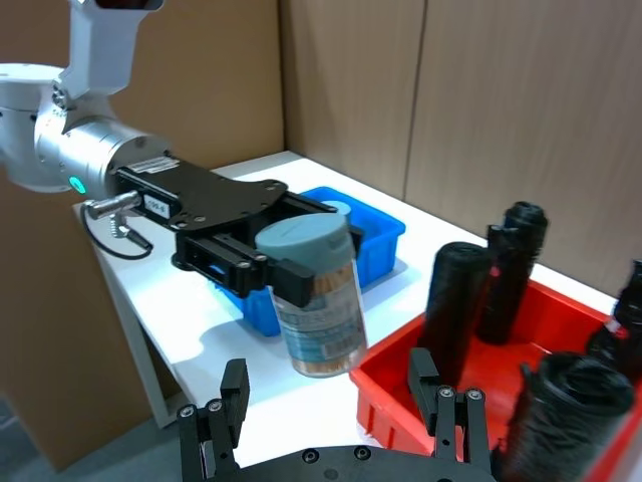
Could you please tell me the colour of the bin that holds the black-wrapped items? The bin holding the black-wrapped items is red.
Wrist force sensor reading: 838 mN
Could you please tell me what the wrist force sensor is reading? The wrist force sensor is reading 838 mN.
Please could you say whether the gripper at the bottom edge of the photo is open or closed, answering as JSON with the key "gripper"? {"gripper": "open"}
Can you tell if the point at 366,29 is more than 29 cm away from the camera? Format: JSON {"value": true}
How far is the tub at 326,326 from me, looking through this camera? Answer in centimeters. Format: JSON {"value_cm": 20.4}
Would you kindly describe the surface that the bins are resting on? The bins are resting on a white tabletop.
